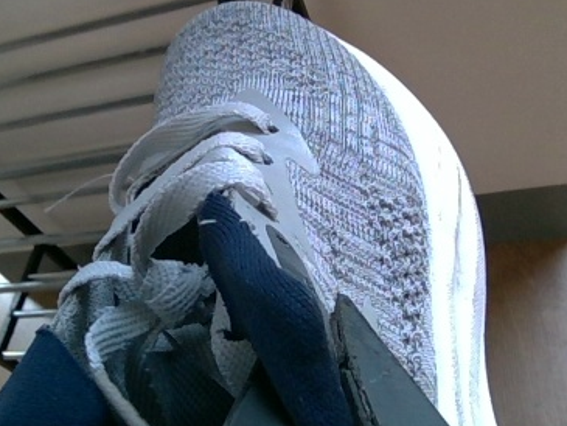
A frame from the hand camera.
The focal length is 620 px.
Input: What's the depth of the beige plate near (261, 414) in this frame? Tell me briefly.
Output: This image doesn't seem to have a beige plate in it.
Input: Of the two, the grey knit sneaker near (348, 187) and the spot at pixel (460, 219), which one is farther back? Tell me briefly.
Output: The spot at pixel (460, 219) is further away.
